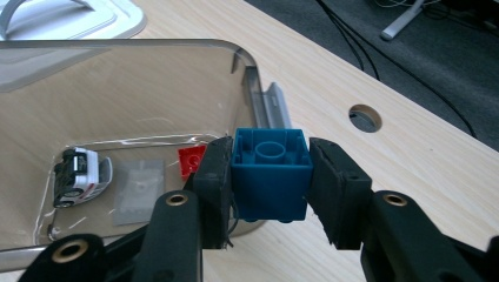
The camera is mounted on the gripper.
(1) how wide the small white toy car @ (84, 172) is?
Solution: 5.4 cm.
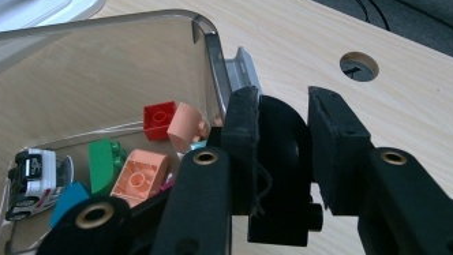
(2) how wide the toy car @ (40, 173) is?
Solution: 4.4 cm.
